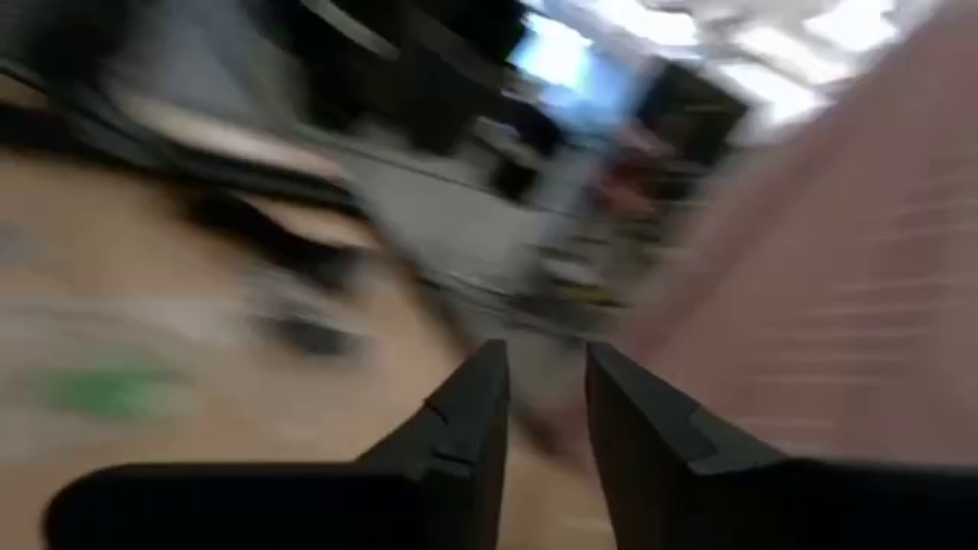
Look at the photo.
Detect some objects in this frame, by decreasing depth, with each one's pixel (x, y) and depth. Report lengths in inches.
black plastic object: [686, 110]; 101.9 in
black plastic object: [330, 266]; 22.3 in
black plastic object: [309, 336]; 19.5 in
green object: [127, 382]; 13.6 in

